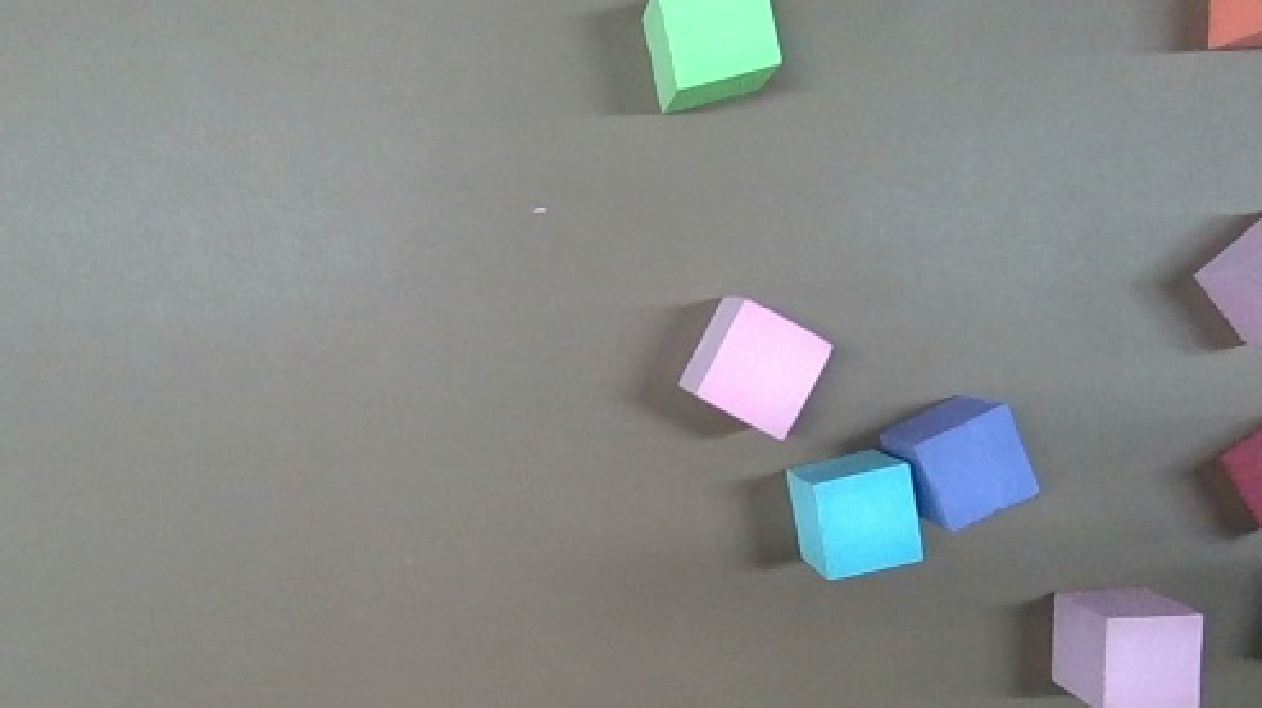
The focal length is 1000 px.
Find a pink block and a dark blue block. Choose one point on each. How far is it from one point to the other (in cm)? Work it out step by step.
Pink block: at (755, 365), depth ≈ 58.2 cm
Dark blue block: at (965, 452), depth ≈ 59.0 cm
Gap across the image ≈ 13.8 cm
Depth gap = 59.0 - 58.2 = 0.8 cm
Distance = √(gap across the image² + depth gap²) = √(13.8² + 0.8²) = 13.8 cm
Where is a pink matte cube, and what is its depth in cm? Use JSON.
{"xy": [1124, 645], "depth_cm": 60.5}
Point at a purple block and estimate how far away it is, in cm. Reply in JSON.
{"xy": [1255, 280], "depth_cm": 58.3}
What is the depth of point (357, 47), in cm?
61.3
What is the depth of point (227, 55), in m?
0.615
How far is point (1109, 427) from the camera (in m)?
0.646
